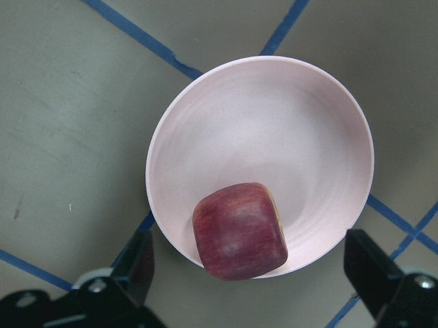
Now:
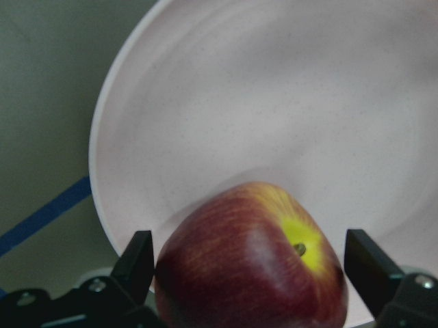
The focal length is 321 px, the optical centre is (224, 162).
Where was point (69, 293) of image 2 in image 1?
on the gripper
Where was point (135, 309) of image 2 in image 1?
on the gripper
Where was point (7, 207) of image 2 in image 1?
[86, 238]
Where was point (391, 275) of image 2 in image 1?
on the gripper
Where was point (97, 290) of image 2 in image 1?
on the gripper
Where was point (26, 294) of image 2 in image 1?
on the gripper
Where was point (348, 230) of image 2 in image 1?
on the gripper
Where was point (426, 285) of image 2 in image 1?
on the gripper
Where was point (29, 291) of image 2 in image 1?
on the gripper
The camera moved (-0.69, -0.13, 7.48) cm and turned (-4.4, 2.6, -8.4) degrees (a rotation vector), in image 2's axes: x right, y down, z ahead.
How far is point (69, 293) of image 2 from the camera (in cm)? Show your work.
Same point in image 1: it moves with the camera, so can't triangulate
Estimated depth ≈ 9.9 cm
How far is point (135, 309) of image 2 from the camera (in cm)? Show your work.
Same point in image 1: it moves with the camera, so can't triangulate
Estimated depth ≈ 8.4 cm
